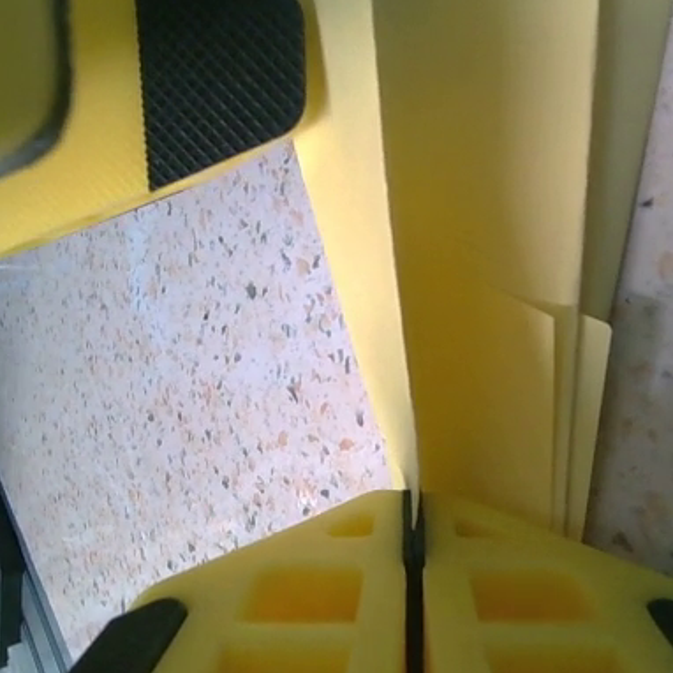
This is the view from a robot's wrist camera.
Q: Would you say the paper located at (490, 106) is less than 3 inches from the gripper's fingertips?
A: yes
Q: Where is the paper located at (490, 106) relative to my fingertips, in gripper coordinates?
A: right: 0.3 inches / up: 2.1 inches / forward: 0.5 inches
